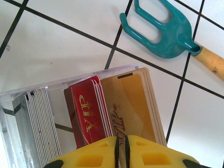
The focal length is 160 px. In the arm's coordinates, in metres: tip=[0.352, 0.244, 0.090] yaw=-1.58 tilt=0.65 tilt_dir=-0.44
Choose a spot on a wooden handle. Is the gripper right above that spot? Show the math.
Wooden handle: at (220, 67)
Where the gripper would land: (99, 127)
Offset right in the image ≈ 0.155 m
Offset up in the image ≈ 0.068 m
Image right, in the arm's axes = (cos(yaw), sin(yaw)) = (cos(-1.58), sin(-1.58)) = (-0.009, -1.000)
Image up, in the arm's axes = (-sin(yaw), cos(yaw)) = (1.000, -0.009)
Move = offset right · image right + offset up · image up = 0.155 · (-0.009, -1.000) + 0.068 · (1.000, -0.009) = (0.067, -0.156) m
Goal = tip + move = (0.352, 0.244) + (0.067, -0.156) = (0.419, 0.088) m
Distance to move = √(0.067² + (-0.156)²) = 0.170 m
Lined up (within 0.02 m)? 0.170 ≥ 0.02, so no
